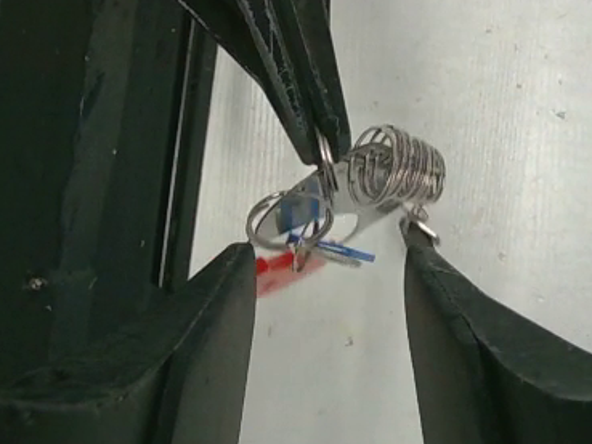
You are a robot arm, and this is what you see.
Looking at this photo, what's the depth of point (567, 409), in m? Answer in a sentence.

Looking through the camera, point (567, 409) is about 0.047 m away.

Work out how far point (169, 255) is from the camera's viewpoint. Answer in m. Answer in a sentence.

From the viewpoint of this photo, point (169, 255) is 0.416 m away.

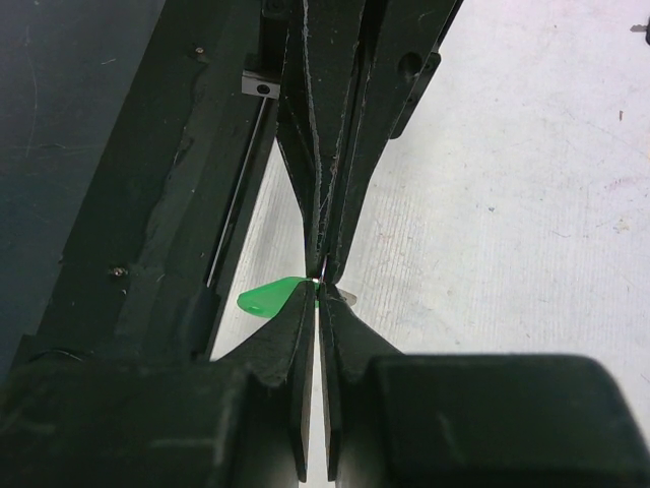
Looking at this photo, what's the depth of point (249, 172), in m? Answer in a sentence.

Looking through the camera, point (249, 172) is about 0.387 m away.

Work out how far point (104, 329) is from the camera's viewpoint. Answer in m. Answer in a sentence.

From the viewpoint of this photo, point (104, 329) is 0.341 m away.

